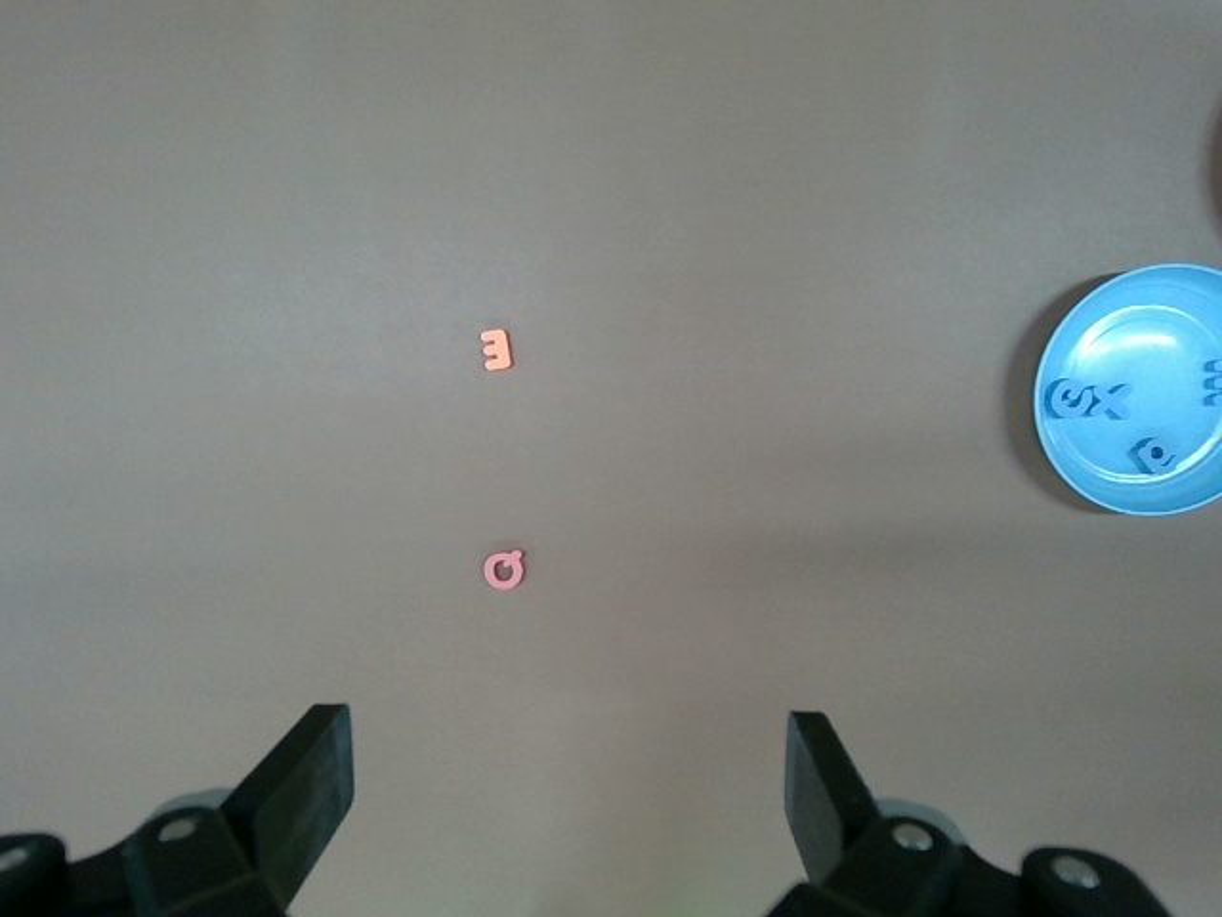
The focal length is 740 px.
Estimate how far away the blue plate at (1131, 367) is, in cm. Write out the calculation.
True size: about 19.0 cm
Edge pixels: (1128, 274), (1128, 512)
Size in the image = 512 - 274 = 238 px
Distance from the camera = focal length * true size / size in the image = 740 * 19.0 / 238 = 59.1 cm
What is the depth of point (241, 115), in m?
0.595
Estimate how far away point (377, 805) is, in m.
0.675
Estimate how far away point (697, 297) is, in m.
0.604
